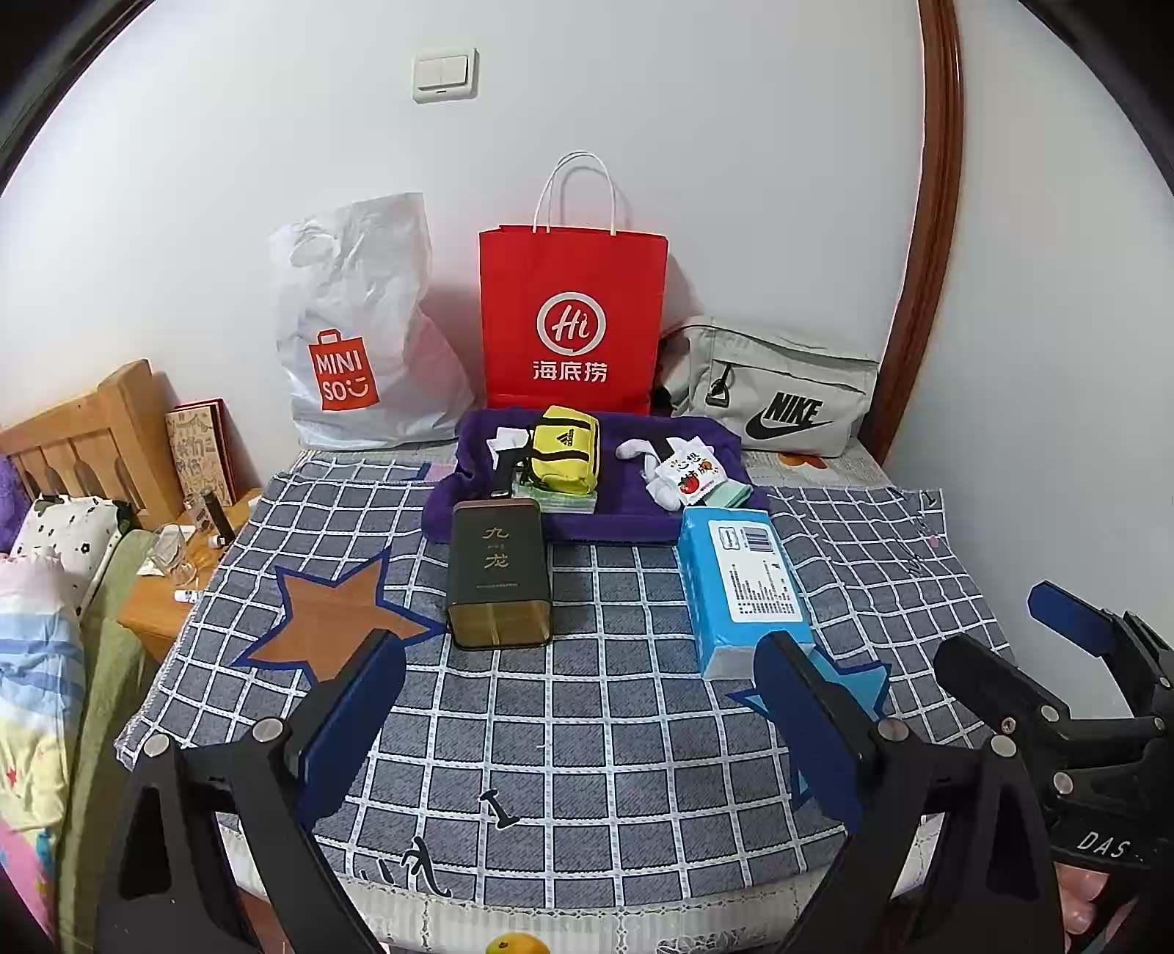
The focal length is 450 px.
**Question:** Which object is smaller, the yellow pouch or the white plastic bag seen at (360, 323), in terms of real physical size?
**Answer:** The yellow pouch

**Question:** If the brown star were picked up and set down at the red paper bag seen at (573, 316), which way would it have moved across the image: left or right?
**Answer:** Right

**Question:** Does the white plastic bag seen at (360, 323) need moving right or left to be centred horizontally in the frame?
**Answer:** Right

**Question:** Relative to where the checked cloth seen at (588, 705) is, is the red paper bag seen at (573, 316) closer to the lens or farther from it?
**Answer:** Farther

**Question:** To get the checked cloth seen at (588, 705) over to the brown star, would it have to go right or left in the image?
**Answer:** Left

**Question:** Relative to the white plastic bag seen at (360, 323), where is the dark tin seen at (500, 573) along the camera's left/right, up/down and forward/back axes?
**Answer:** 181 millimeters to the right / 253 millimeters down / 88 millimeters back

